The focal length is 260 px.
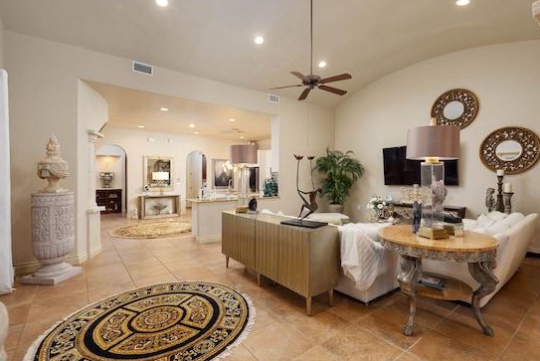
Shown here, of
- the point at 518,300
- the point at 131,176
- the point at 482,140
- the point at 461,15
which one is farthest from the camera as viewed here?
the point at 131,176

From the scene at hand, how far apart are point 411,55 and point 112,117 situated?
7.24m

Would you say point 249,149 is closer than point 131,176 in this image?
Yes

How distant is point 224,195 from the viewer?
250 inches

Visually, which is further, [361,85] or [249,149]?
[361,85]

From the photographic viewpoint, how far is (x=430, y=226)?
2.19 meters

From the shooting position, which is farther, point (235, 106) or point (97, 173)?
point (97, 173)

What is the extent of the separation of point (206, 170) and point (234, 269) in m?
7.24

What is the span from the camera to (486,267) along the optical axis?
211 centimetres

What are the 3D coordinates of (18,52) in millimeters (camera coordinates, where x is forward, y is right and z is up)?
(3782, -3446, 1760)

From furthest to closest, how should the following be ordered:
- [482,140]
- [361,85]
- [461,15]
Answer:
1. [361,85]
2. [482,140]
3. [461,15]

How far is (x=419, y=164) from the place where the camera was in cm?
563

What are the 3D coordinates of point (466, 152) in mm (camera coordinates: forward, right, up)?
(5057, 3918, 553)

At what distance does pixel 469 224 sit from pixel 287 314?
3256 millimetres

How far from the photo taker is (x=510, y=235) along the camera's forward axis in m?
2.38

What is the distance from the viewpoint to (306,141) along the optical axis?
693 centimetres

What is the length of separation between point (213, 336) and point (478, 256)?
7.05 ft

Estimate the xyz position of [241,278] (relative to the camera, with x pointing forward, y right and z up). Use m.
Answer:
(3.41, -0.37, -1.28)

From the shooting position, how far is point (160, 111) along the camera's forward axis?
6394mm

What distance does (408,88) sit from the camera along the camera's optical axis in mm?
5890

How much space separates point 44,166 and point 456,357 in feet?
15.5

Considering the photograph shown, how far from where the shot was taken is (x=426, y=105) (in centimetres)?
562

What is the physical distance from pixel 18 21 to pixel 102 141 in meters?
5.12
